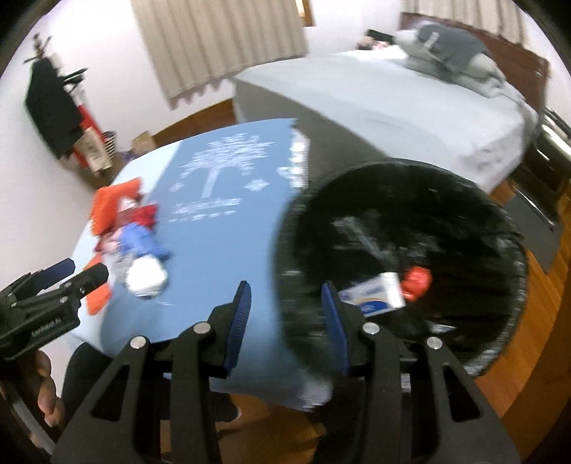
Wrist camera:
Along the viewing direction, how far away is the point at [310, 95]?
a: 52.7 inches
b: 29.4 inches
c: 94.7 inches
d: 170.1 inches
b
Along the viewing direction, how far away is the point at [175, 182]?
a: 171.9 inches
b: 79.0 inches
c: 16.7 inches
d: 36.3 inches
c
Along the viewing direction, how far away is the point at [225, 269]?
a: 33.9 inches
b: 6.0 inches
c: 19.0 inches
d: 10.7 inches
d
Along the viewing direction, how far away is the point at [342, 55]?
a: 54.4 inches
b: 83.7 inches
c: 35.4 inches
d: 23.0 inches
a
